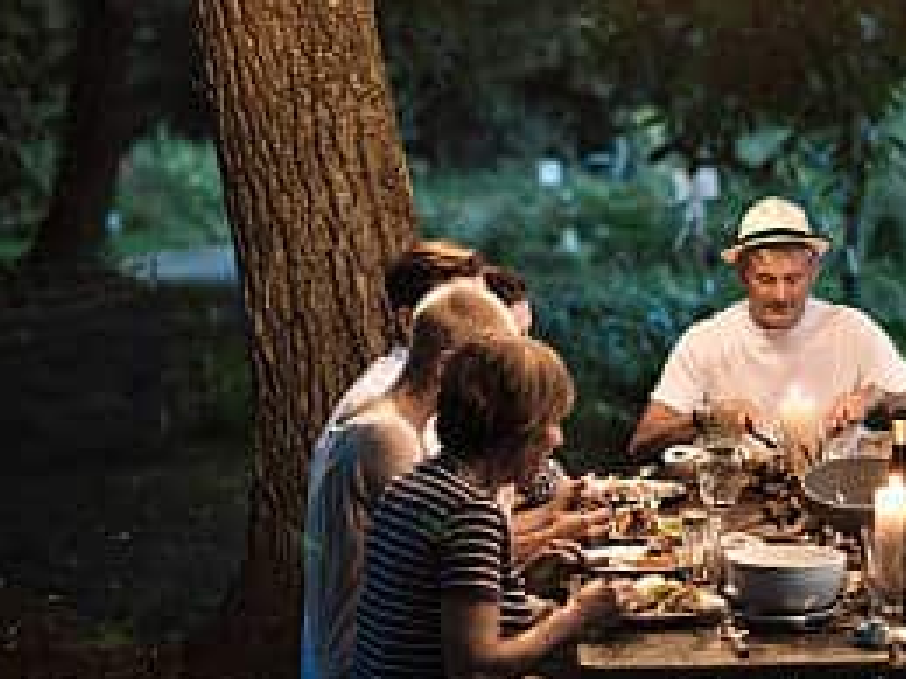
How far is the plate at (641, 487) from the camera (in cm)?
578.5
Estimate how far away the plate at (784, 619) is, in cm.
423.0
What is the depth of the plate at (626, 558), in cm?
496.5
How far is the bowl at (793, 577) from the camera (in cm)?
423.8
